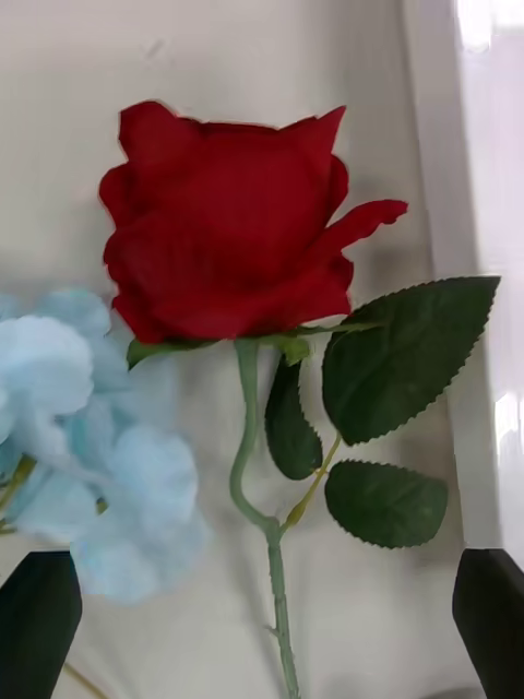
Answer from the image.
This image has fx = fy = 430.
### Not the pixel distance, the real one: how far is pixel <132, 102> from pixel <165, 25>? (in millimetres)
approx. 25 mm

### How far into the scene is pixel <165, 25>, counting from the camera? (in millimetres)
approx. 135 mm

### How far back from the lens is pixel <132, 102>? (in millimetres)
approx. 138 mm

